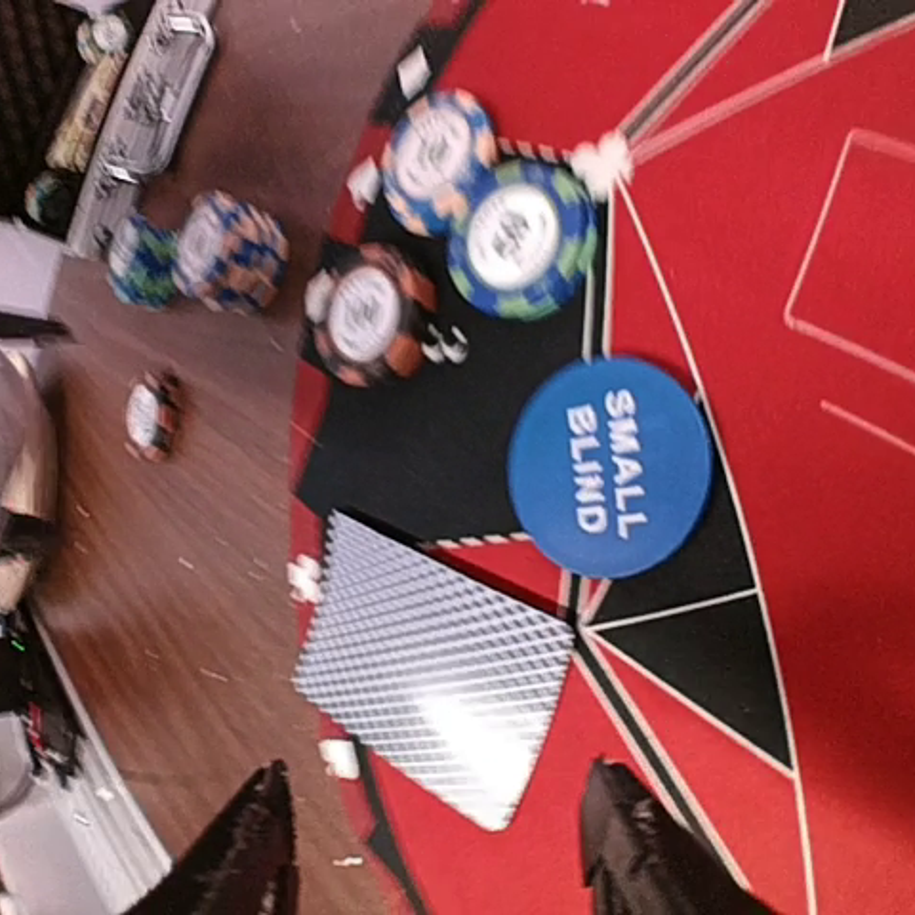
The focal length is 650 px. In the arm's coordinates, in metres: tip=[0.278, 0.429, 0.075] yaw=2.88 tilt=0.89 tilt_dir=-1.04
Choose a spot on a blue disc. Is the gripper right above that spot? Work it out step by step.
Blue disc: at (609, 467)
Spot straight below the gripper: (609, 719)
Error right in the image ≈ 0.005 m
Error up in the image ≈ 0.056 m
Image right, in the arm's axes = (cos(yaw), sin(yaw)) = (cos(2.88), sin(2.88)) = (-0.966, 0.259)
Image up, in the arm's axes = (-sin(yaw), cos(yaw)) = (-0.259, -0.966)
Move = error right * image right + error up * image up = 0.005 * (-0.966, 0.259) + 0.056 * (-0.259, -0.966) = (-0.019, -0.053) m
Target = tip + move = (0.278, 0.429) + (-0.019, -0.053) = (0.259, 0.376) m
Distance to move = sqrt((-0.019)^2 + (-0.053)^2) = 0.056 m
Lined up (within 0.02 m)? 0.056 >= 0.02, so no
